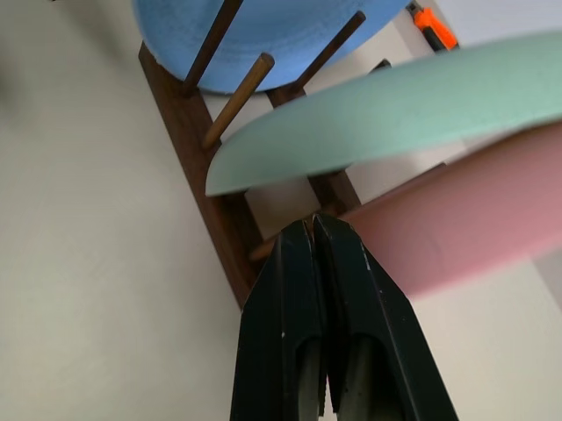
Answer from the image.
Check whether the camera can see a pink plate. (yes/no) yes
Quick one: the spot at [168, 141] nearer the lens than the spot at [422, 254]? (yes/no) no
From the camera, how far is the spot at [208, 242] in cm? Somewhere near 21.7 cm.
